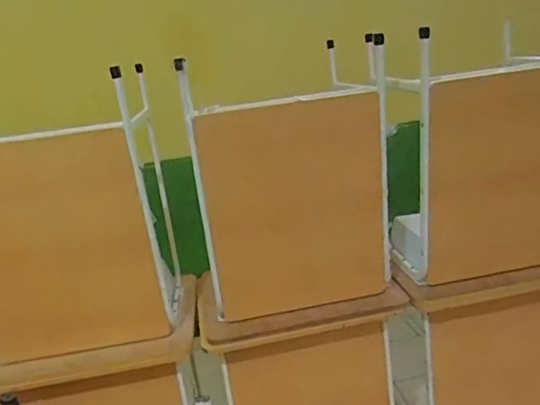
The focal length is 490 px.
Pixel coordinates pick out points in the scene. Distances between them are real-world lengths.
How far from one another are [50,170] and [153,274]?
378 mm

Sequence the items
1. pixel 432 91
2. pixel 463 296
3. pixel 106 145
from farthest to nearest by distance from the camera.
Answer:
pixel 463 296 → pixel 432 91 → pixel 106 145

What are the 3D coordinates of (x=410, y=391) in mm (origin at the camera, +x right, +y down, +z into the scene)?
(634, 850, 2196)

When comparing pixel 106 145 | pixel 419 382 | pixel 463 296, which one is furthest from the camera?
pixel 419 382

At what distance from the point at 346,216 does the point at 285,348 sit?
0.593 meters

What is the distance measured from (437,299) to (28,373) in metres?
1.164

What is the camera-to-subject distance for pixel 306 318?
4.626 ft

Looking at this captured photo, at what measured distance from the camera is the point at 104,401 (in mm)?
1360

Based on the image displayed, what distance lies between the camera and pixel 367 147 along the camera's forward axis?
59.35 inches

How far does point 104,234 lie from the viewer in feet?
4.076

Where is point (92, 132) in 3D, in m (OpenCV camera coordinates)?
(-0.424, -0.166, 1.166)

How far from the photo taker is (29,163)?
115.8 cm

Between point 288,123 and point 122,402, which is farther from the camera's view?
point 288,123

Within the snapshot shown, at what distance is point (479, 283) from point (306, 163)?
0.671 m

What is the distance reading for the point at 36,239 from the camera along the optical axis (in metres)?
1.198

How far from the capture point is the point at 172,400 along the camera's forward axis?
1.403 metres

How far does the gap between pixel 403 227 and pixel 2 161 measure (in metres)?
1.221

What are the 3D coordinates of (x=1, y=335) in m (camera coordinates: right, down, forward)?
(-0.689, 0.341, 1.255)

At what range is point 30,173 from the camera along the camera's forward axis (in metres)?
1.162

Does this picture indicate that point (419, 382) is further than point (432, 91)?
Yes

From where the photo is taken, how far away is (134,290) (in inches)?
51.60

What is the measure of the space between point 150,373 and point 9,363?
36.7 centimetres

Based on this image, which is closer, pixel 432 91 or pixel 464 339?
pixel 432 91
